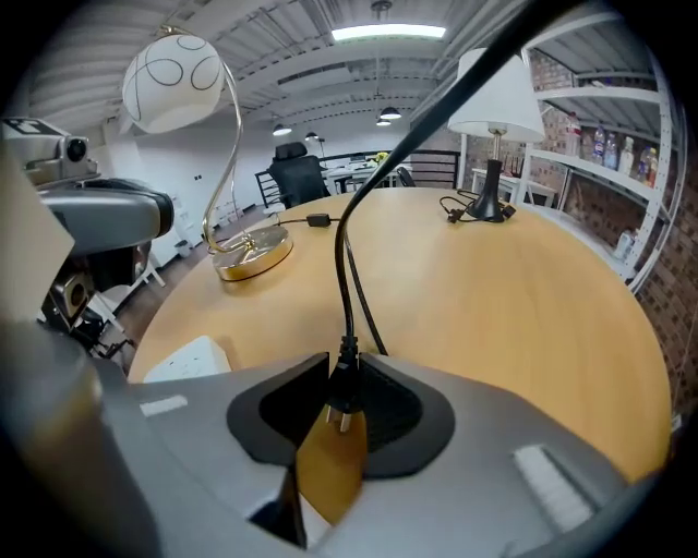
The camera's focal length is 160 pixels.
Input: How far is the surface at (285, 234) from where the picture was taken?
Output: 26.8 cm
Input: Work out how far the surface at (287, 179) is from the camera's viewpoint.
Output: 141.3 cm
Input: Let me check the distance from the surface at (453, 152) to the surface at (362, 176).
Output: 227.2 cm
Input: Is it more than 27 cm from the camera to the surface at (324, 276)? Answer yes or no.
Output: no
